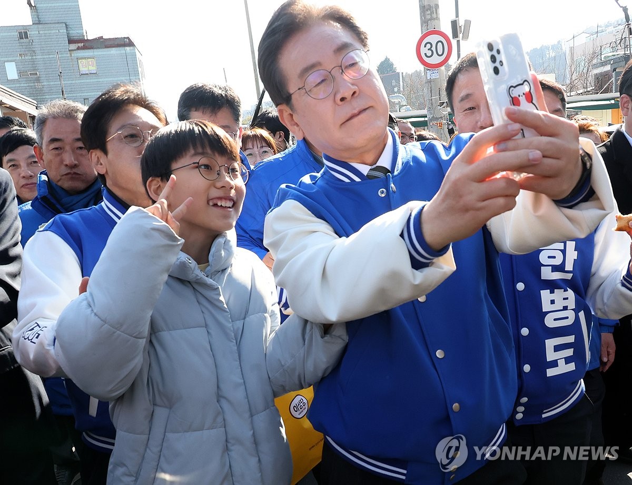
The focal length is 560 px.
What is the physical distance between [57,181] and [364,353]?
2350mm

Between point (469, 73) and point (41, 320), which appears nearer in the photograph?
point (41, 320)

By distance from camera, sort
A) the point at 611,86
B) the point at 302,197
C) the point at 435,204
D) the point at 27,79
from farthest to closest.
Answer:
the point at 27,79 > the point at 611,86 > the point at 302,197 > the point at 435,204

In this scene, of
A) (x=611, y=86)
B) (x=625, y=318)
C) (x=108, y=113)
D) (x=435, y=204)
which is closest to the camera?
(x=435, y=204)

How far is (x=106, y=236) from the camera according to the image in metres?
2.21

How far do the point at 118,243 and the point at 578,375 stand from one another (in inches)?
66.4

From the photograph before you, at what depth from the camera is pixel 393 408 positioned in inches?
57.0

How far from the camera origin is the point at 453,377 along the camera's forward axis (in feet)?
4.68

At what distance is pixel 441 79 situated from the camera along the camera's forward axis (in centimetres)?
981

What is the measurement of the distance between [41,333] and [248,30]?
69.1ft

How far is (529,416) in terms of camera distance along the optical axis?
206cm

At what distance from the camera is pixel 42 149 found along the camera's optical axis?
3143mm

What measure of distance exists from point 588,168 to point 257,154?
3601mm

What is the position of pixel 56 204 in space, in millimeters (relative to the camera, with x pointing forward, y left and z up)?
(3104, 1427, 209)

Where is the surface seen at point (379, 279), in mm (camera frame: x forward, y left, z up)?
(1125, -128, -75)

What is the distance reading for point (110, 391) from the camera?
1.65m

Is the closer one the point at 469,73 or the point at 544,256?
the point at 544,256

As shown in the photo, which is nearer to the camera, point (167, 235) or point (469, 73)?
point (167, 235)

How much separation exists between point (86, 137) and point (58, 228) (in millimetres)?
600

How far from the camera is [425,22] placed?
9.39m

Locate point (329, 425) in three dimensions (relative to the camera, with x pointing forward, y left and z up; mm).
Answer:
(1554, -38, -503)

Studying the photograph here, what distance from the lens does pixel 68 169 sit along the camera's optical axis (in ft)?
10.0

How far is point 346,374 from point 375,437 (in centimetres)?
18
